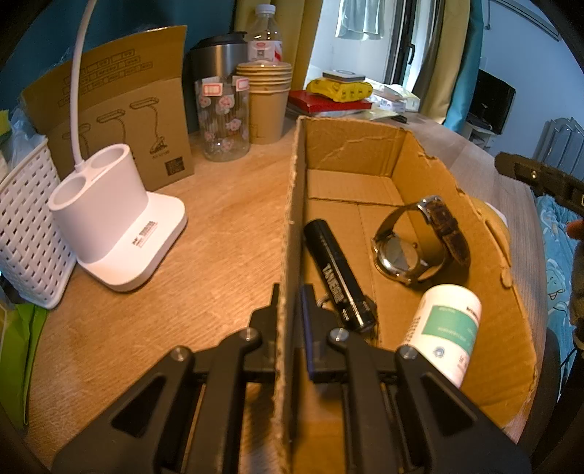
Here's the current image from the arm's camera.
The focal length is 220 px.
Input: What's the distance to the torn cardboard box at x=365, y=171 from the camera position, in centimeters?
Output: Estimated at 24cm.
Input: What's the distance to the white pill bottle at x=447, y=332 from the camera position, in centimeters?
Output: Estimated at 8cm.
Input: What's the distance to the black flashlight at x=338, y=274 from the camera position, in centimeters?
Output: Estimated at 13cm.
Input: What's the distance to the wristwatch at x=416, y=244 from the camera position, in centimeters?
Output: Estimated at 17cm.
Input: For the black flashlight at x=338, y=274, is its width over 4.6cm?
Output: No
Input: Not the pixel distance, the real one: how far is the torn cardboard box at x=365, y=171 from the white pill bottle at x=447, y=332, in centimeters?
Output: Just about 20cm.
